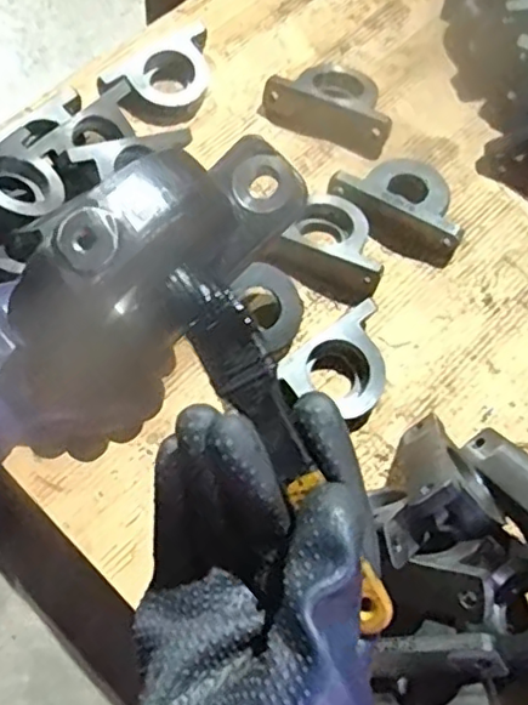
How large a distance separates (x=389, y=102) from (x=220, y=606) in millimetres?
757

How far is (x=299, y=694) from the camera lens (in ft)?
0.698

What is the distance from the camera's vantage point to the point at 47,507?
631mm

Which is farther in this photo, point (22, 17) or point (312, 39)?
point (22, 17)

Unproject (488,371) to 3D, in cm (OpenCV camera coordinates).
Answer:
(22.5, 2.1, 73.8)

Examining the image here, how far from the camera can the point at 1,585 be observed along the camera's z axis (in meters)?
0.724

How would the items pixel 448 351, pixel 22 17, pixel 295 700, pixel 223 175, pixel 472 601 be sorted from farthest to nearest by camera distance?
pixel 22 17, pixel 448 351, pixel 472 601, pixel 223 175, pixel 295 700

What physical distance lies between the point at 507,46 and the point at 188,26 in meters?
0.385

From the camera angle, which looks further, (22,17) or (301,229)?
(22,17)

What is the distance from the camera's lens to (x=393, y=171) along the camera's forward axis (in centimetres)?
82.4

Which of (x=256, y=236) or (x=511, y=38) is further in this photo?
(x=511, y=38)

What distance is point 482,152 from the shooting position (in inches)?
34.27

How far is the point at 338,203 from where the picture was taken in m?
0.776

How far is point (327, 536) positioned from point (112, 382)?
0.335ft

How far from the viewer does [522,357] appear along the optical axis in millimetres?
749

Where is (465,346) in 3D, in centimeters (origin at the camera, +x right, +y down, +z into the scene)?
(20.6, -0.5, 75.1)

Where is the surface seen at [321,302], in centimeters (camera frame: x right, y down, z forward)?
(6.0, -5.2, 76.9)

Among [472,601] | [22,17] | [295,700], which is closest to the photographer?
[295,700]

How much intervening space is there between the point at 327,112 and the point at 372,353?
330 mm

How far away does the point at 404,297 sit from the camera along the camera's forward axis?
2.530ft

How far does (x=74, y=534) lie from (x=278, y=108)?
55.3cm

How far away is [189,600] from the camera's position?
25.9 centimetres

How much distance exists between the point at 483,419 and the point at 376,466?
0.120m
